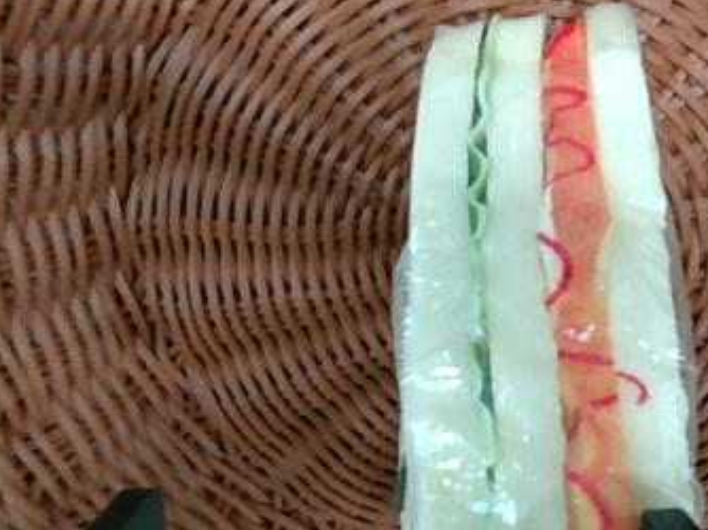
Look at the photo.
<question>How far back from the lens is the spot at column 384, row 215? [centimetres] Tell me briefly.</question>
<answer>Maybe 21.7cm.</answer>
<question>Length of the straight line joining the sandwich at column 543, row 399 and the basket at column 111, row 145? [centimetres] Tell me briefly.</question>
<answer>Roughly 14.2cm in a straight line.</answer>
<question>Is distance camera to the basket at column 111, row 145 smaller than 50cm? Return a boolean.</question>
<answer>True</answer>
<question>How much greater is the camera distance to the spot at column 333, row 170 than to the sandwich at column 543, row 399? [centimetres] Answer in a sentence.</question>
<answer>The spot at column 333, row 170 is 7.7cm farther back.</answer>
<question>Which of these is closer to the viewer: the spot at column 592, row 181 or the spot at column 503, row 13? Answer in a sentence.</question>
<answer>That's the spot at column 592, row 181.</answer>
<question>distance from camera to the spot at column 177, row 492? [centimetres] Answer in a sentence.</question>
<answer>I'd say 24.1cm.</answer>
<question>Report the depth value at the spot at column 310, row 395. [centimetres] Tell me briefly.</question>
<answer>Maybe 23.6cm.</answer>
<question>How far is the spot at column 68, row 43 from me, looking through this camera? [centimetres] Tell me briefly.</question>
<answer>20.6cm from the camera.</answer>
